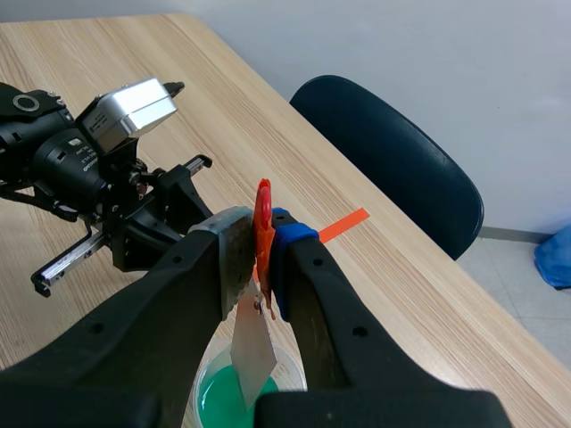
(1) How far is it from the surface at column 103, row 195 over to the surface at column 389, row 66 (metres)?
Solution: Roughly 0.911 m.
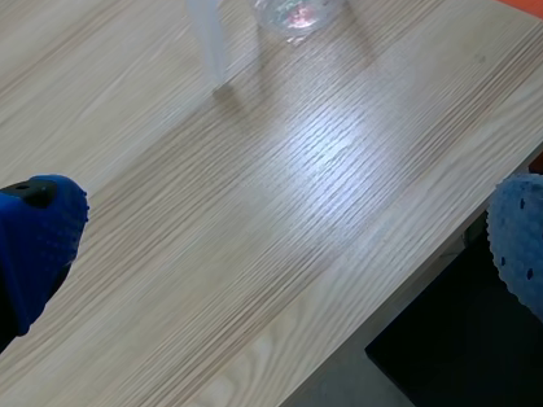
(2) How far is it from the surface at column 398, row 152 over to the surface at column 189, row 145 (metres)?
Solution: Roughly 0.147 m.
